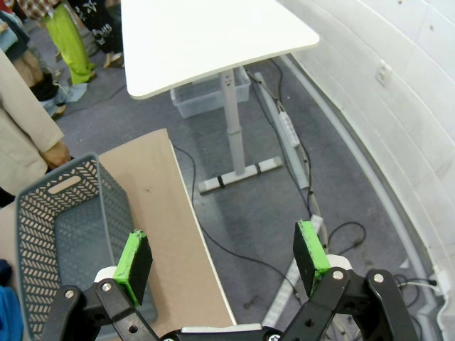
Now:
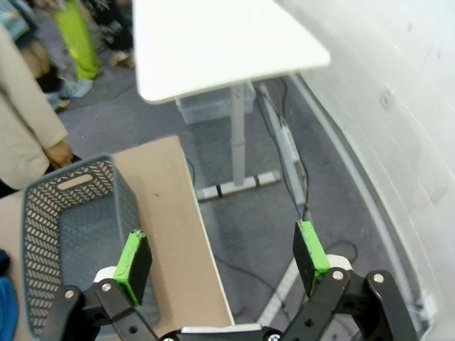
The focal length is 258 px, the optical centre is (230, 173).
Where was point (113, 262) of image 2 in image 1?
[110, 262]
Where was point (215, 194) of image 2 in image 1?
[217, 185]
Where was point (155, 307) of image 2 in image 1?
[151, 305]
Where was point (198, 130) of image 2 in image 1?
[196, 122]
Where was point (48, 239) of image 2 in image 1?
[44, 244]
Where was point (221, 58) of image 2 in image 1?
[206, 46]
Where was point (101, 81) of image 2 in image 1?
[95, 83]
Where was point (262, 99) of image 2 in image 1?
[258, 86]
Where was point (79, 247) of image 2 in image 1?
[75, 250]
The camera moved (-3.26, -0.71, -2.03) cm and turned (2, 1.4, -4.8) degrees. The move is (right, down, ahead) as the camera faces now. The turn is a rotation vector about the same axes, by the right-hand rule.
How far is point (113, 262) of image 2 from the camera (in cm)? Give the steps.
Match in image 1: (110, 262)
Lens distortion: too large to triangulate
Estimated depth ≈ 45.6 cm
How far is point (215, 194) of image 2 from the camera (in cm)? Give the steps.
Match in image 1: (217, 185)
Lens distortion: small
Corrected for the turn = (217, 185) rotated by (-2, -1.4, 4.8) degrees = (209, 193)
Shift in x = 209 - 215 = -6 px, too small to triangulate
Estimated depth ≈ 145.5 cm
